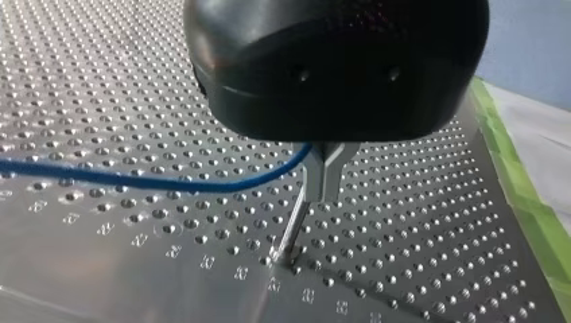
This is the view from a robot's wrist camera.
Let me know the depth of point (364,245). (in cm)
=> 27.7 centimeters.
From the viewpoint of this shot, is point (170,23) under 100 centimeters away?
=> Yep.
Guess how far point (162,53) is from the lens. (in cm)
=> 45.0 centimeters.
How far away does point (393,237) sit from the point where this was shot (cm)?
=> 29.6 centimeters.
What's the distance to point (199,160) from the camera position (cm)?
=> 30.9 centimeters.
